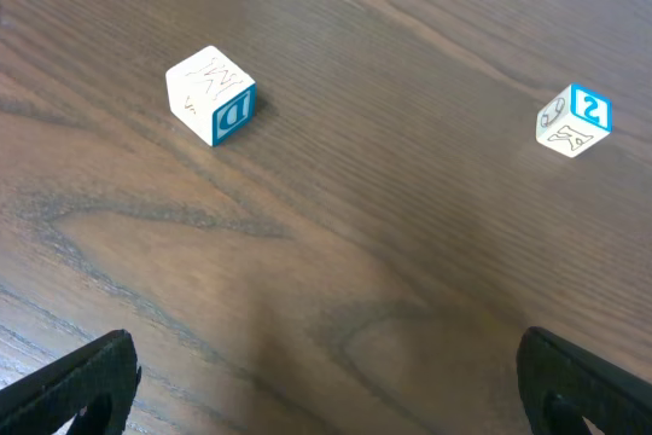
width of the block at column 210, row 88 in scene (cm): 4.2
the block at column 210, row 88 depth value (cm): 17.6
